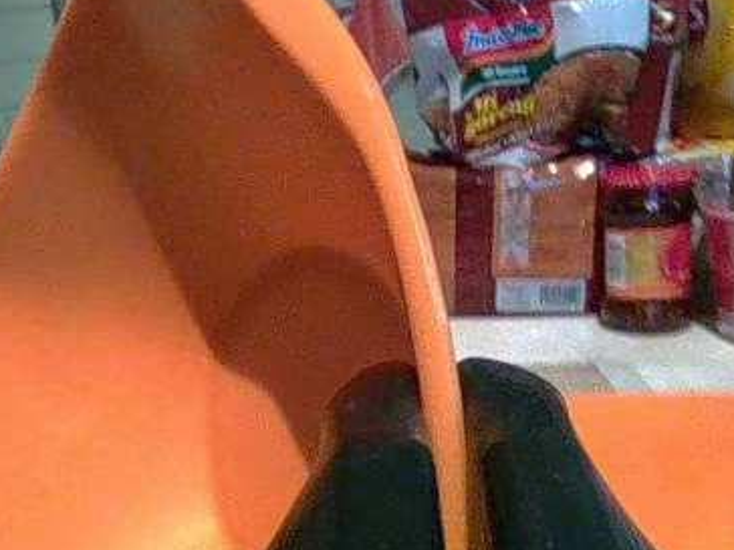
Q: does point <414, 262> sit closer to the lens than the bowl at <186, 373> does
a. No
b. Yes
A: b
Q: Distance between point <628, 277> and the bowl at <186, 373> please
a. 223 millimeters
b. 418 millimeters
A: b
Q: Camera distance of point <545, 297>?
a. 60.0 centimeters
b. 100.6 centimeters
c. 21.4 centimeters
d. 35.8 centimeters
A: a
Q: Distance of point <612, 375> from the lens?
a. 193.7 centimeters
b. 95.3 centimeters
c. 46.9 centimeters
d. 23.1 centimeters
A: c
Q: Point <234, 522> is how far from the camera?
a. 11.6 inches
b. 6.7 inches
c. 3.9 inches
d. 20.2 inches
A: b
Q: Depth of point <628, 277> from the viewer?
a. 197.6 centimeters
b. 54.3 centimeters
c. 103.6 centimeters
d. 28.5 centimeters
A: b
